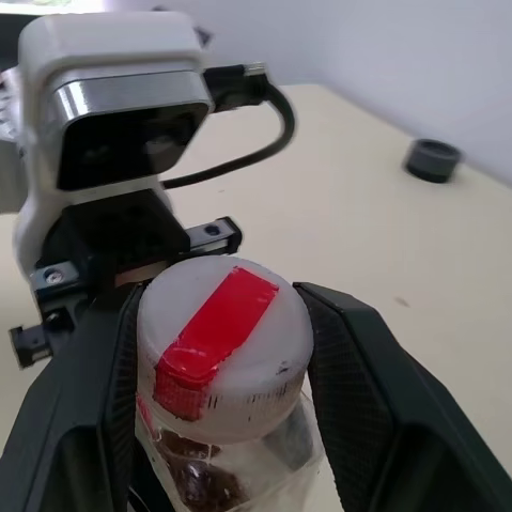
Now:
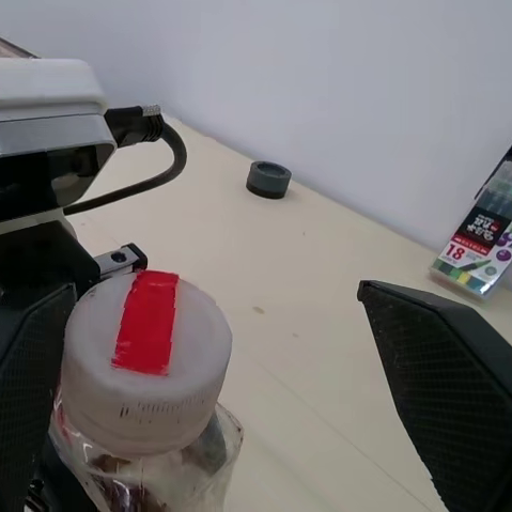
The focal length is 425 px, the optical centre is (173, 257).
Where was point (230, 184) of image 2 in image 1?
[385, 163]
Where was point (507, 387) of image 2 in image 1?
on the gripper
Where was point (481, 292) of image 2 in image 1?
out of view
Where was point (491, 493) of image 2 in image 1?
on the gripper
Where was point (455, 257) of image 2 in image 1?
out of view
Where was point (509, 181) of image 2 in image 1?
out of view
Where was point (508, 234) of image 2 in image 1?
out of view
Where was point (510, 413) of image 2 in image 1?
on the gripper
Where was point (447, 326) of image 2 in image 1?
on the gripper
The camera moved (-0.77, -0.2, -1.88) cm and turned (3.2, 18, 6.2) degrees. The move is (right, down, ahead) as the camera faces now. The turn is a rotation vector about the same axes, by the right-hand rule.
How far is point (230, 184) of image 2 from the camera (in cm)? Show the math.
Match in image 1: (385, 163)
Lens distortion: small
Corrected for the turn = (385, 163) rotated by (-3.2, -18, -6.2) degrees = (227, 182)
Disparity in x = 227 − 230 = -3 px, too small to triangulate
Depth by eye ≈ 67.7 cm
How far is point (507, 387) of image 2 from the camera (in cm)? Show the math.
Match in image 1: it moves with the camera, so can't triangulate
Depth by eye ≈ 6.1 cm
